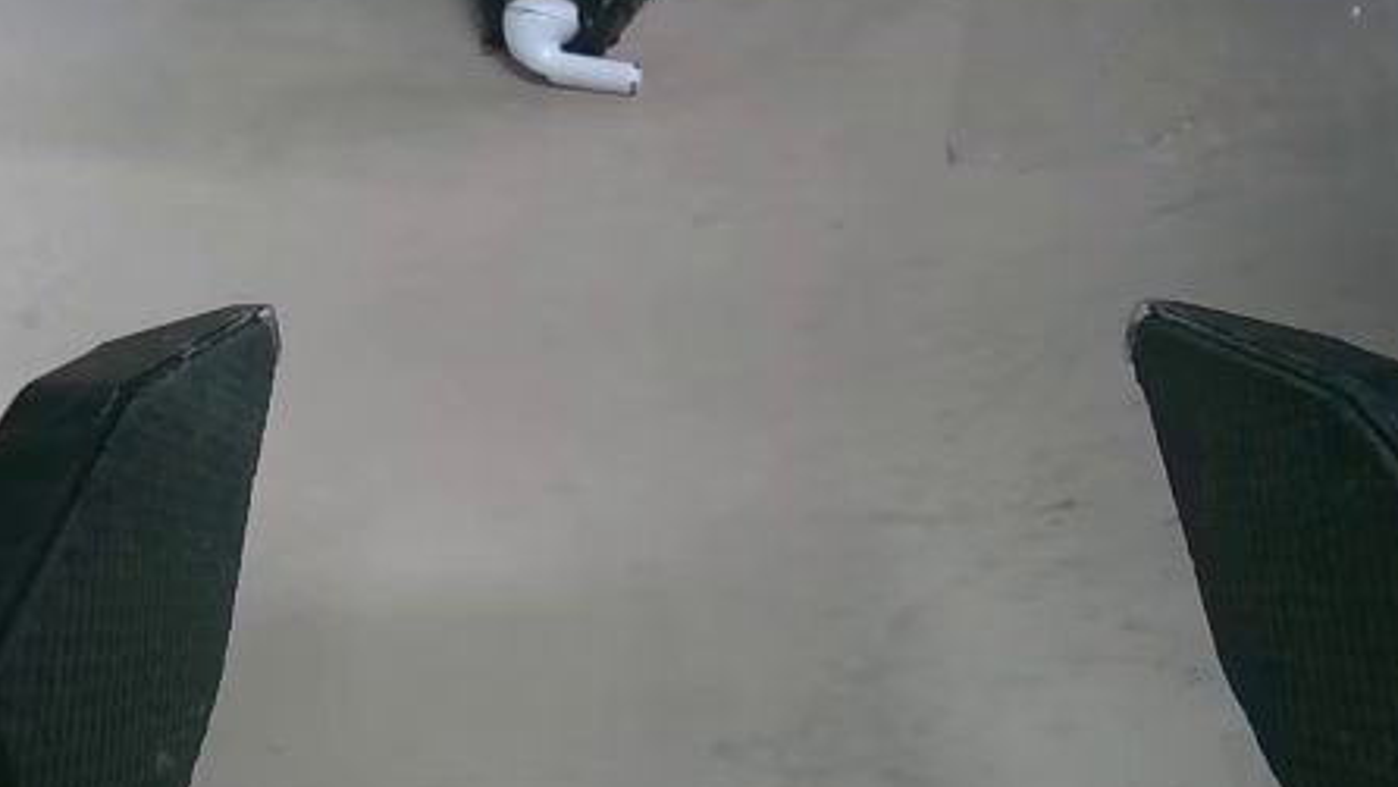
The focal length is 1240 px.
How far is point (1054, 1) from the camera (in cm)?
25.7
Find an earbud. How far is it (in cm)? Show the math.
Pixel: (540, 45)
Endpoints: (512, 1), (603, 92)
Apparent size = sqrt((603 - 512)**2 + (92 - 1)**2) = 129 px
Real size ~ 2.6 cm
Distance = focal length * real size / apparent size = 1240 * 2.6 / 129 = 25.0 cm
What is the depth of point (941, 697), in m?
0.175
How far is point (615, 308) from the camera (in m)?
0.224
